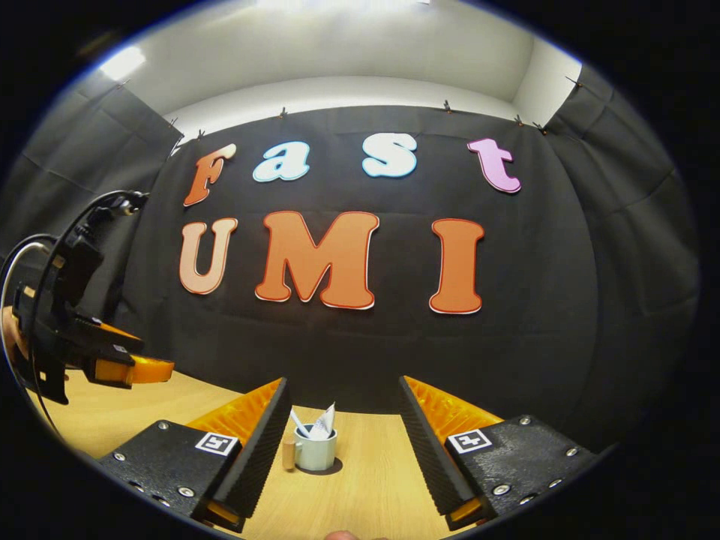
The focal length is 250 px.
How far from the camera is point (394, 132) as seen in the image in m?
0.708

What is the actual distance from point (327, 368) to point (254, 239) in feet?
1.609

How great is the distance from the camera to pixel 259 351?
638 millimetres

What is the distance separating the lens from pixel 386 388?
565 millimetres

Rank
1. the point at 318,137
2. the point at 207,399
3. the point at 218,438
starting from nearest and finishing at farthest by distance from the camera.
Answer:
the point at 218,438 → the point at 207,399 → the point at 318,137

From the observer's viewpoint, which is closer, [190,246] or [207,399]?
[207,399]

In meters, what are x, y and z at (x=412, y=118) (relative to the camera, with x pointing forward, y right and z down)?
(0.716, 0.208, -0.644)

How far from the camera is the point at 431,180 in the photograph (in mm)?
647

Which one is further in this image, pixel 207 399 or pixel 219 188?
pixel 219 188

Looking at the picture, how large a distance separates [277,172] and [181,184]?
0.571 meters

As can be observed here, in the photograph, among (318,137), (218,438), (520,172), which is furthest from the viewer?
(318,137)

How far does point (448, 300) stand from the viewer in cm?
57.3

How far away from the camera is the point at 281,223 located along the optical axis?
2.248 feet

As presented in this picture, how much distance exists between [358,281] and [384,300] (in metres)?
0.087

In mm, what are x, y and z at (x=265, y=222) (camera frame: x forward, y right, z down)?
(698, -294, -172)

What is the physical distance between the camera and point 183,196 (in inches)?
32.21

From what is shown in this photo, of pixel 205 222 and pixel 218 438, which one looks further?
pixel 205 222

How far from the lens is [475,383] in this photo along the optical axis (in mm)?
524

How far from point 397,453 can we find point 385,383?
0.240 m

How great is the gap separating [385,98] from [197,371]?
147.8 cm

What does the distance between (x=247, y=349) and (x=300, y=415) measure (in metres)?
0.282

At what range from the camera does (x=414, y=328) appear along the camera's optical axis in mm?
578

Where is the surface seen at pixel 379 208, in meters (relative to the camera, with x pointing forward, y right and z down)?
(0.650, 0.057, -0.196)
